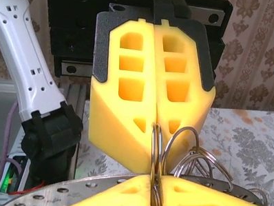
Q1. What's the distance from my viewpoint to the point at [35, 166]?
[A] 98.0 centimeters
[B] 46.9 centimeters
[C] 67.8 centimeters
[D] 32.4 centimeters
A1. [B] 46.9 centimeters

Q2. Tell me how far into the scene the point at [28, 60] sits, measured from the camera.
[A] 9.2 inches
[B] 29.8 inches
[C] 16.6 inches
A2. [C] 16.6 inches

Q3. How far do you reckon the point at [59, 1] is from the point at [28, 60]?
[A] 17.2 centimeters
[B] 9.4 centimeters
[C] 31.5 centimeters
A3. [C] 31.5 centimeters

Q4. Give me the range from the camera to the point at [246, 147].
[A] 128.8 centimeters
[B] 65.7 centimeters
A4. [B] 65.7 centimeters

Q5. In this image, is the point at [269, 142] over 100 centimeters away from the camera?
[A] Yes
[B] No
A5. [B] No

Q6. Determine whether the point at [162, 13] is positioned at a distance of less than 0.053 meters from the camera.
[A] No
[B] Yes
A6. [A] No

